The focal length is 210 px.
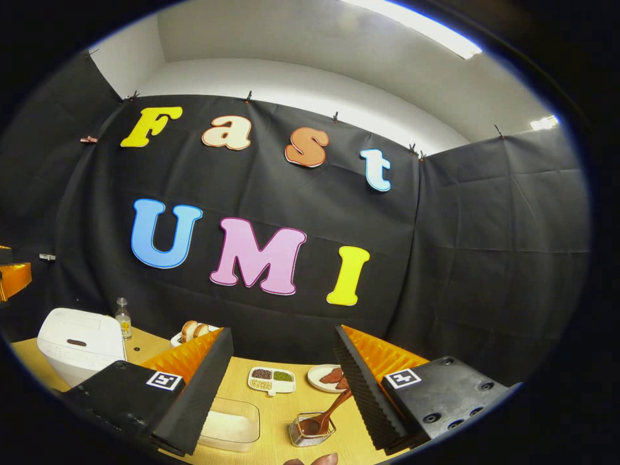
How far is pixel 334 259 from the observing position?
91.9 cm

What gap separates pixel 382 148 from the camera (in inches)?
45.26

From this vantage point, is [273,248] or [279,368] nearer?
[279,368]

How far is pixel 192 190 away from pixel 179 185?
6.7 centimetres

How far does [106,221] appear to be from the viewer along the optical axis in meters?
0.579

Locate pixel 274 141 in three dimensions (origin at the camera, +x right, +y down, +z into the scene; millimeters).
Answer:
(-162, -512, 917)

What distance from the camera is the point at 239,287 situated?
77.5cm

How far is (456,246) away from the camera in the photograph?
850 mm

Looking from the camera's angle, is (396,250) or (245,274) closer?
(245,274)

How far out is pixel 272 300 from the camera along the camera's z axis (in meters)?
0.808

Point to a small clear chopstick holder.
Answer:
(309, 429)

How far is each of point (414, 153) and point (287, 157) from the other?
3.174 feet

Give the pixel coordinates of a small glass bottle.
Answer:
(123,318)

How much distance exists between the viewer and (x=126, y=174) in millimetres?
633

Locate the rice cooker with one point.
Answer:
[80, 342]

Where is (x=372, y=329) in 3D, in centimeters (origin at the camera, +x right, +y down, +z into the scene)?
(34.7, 56.7, 93.8)

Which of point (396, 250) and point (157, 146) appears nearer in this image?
point (157, 146)

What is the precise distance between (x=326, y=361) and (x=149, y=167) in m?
1.360

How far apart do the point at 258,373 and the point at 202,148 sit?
1.086 m

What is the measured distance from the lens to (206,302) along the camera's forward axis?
0.722 m
